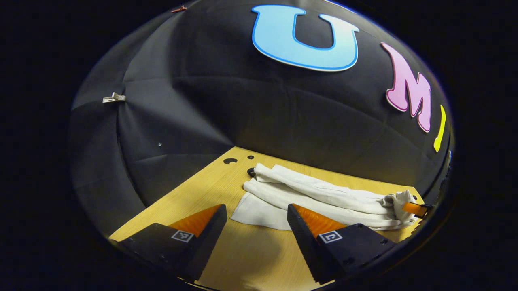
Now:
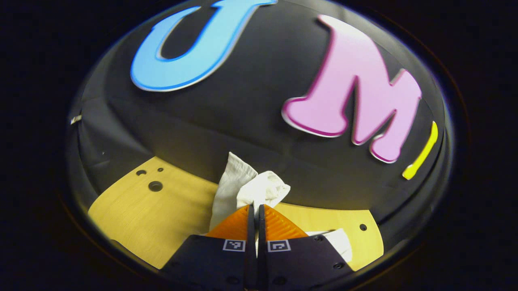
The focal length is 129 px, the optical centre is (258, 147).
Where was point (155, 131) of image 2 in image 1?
[275, 107]
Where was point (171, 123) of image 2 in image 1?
[307, 97]
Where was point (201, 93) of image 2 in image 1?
[344, 76]
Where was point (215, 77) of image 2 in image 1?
[353, 68]
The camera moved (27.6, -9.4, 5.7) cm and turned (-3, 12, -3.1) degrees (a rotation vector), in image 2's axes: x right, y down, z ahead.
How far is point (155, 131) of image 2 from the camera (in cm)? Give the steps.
Same point in image 1: (275, 107)
Lens distortion: too large to triangulate
Estimated depth ≈ 28.2 cm
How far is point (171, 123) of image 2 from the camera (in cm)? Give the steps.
Same point in image 1: (307, 97)
Lens distortion: too large to triangulate
Estimated depth ≈ 25.1 cm
